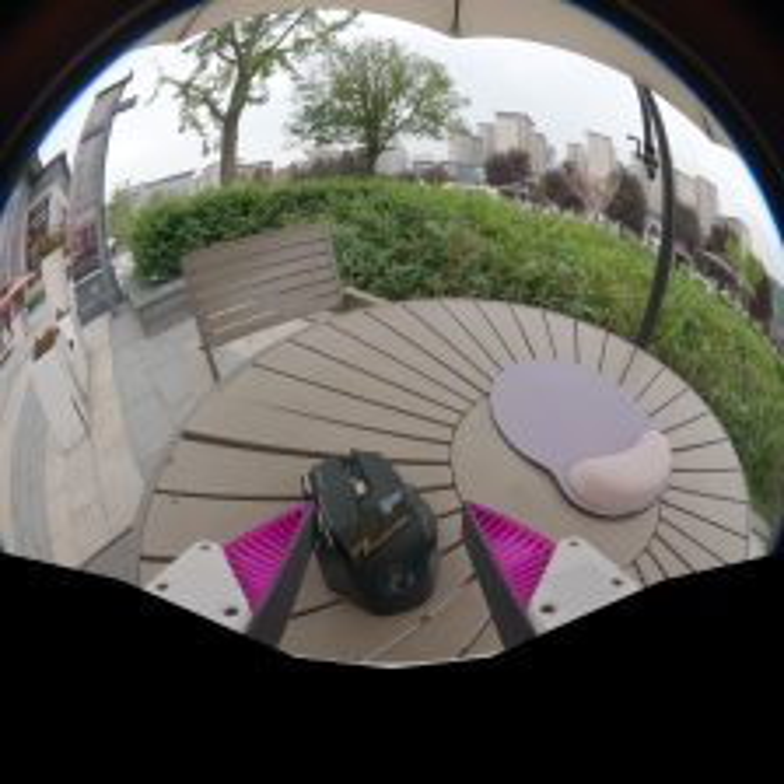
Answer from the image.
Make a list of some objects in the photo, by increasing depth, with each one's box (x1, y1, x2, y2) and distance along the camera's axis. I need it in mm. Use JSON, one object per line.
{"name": "purple mouse pad", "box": [490, 360, 668, 518], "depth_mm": 302}
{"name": "brown slatted chair", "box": [182, 224, 378, 382], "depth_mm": 800}

